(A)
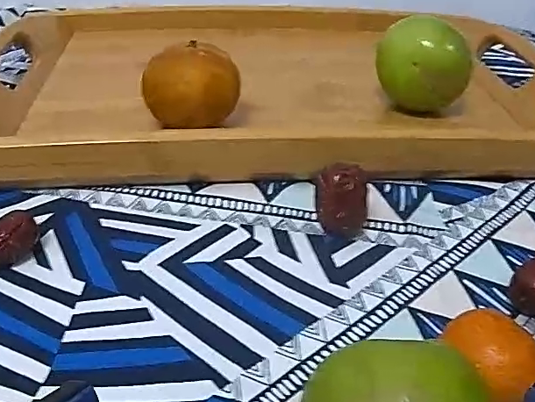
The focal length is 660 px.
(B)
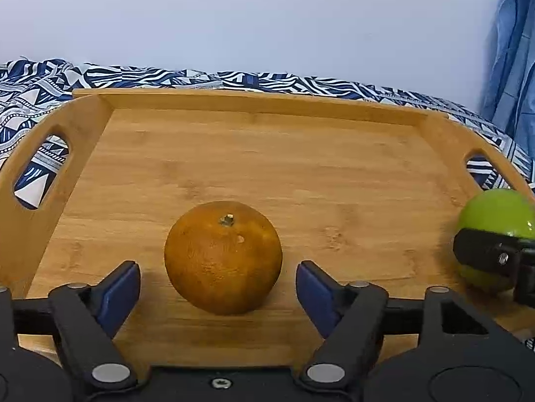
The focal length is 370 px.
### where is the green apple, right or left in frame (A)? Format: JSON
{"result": "right"}

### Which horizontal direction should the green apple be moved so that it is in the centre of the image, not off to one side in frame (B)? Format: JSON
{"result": "left"}

